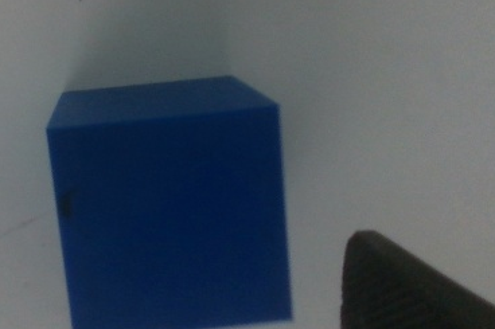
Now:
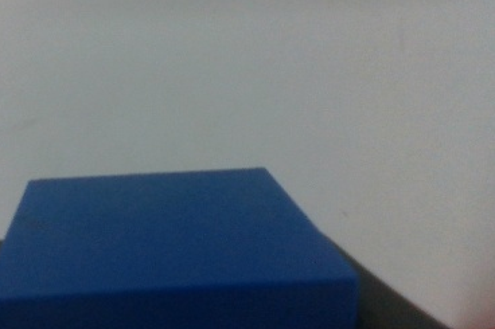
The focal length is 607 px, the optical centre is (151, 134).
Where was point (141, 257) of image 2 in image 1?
on the gripper
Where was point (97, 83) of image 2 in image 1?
hidden
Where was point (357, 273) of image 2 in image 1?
on the gripper
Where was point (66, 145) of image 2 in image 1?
hidden
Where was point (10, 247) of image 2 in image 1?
on the gripper
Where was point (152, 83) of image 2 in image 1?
hidden
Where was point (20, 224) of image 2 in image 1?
on the gripper
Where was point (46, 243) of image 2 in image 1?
on the gripper
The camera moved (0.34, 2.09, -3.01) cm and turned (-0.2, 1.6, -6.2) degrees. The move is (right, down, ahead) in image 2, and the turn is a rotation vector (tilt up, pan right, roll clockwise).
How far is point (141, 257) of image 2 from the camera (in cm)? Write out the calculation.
In image 1: it moves with the camera, so can't triangulate
Depth: about 9.6 cm
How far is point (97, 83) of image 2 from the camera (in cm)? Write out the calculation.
In image 1: hidden, so can't triangulate
Depth: about 21.2 cm
